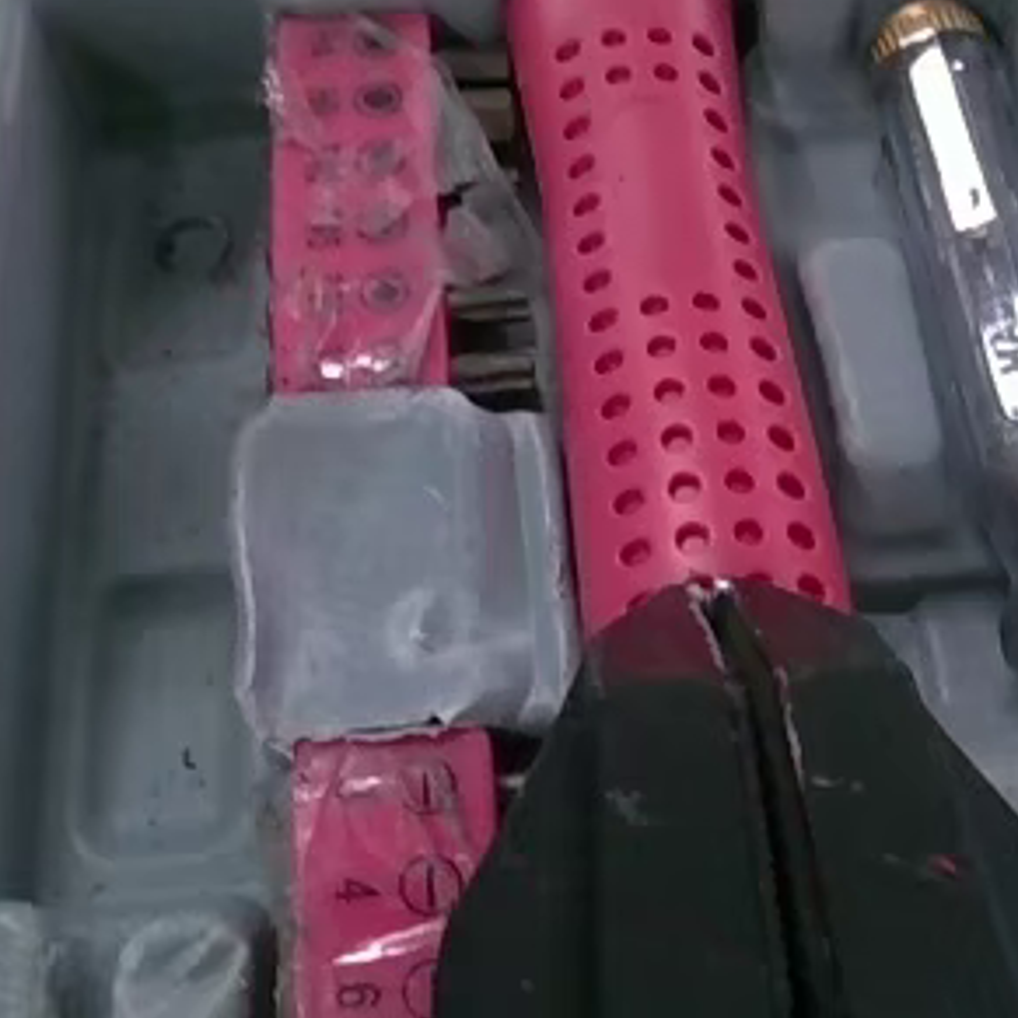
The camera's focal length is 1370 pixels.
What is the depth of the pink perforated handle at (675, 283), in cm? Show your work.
Physical size: about 2.0 cm
Opposite edges: (552, 299), (774, 272)
Apparent size = sqrt((774 - 552)^2 + (299 - 272)^2) = 224 px
Depth = focal length * physical size / apparent size = 1370 * 2.0 / 224 = 12.2 cm
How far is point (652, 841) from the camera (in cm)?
6.5
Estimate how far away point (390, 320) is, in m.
0.126
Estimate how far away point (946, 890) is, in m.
0.063
